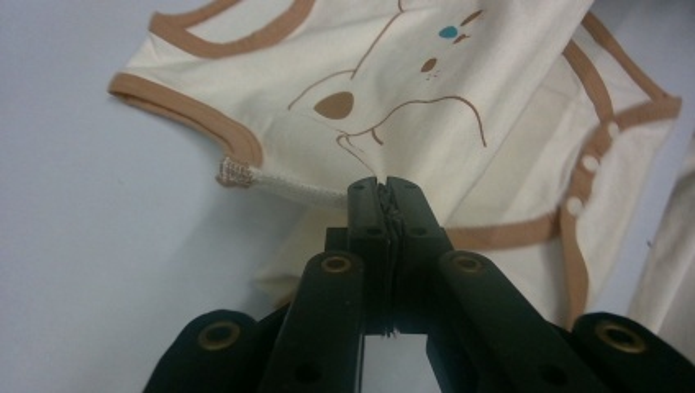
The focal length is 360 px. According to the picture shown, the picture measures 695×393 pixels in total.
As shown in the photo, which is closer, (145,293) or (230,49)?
(145,293)

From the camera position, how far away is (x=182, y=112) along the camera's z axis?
198 mm

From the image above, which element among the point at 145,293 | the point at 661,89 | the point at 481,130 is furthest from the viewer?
the point at 661,89

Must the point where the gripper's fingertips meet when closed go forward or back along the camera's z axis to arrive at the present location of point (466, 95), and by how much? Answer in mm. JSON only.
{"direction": "forward", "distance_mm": 33}

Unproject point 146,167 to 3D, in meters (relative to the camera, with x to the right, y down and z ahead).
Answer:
(-0.107, -0.016, 0.189)

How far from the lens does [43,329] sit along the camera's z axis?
15.7cm

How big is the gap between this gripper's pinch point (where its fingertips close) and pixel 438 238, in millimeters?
34

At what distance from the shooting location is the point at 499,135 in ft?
0.471

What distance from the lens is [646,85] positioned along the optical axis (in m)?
0.212

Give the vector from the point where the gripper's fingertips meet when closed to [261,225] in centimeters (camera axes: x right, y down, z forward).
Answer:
(-5.3, 1.2, 6.5)

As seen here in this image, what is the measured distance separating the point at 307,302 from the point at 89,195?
0.177 m

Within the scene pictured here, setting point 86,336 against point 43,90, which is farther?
point 43,90

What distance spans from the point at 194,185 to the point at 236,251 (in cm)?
4.4

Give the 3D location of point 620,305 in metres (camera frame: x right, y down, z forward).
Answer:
(0.126, 0.050, 0.163)

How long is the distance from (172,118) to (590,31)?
0.872 feet

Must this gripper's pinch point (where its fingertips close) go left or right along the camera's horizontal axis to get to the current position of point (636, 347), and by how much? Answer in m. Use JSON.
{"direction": "right", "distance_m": 0.035}

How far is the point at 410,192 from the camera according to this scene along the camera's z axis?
103 mm

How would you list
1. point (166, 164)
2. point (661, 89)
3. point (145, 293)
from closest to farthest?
point (145, 293), point (166, 164), point (661, 89)

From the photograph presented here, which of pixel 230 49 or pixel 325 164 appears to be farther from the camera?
pixel 230 49

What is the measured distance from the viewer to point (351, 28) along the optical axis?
0.716 feet

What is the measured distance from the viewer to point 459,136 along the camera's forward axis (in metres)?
0.139

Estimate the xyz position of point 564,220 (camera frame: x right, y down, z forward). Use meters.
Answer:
(0.106, 0.011, 0.173)

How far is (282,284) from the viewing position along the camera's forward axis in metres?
0.166

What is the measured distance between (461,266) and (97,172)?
0.645 ft

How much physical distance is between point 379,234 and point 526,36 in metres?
0.130

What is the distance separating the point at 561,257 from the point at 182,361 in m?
0.171

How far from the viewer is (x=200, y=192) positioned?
0.602 ft
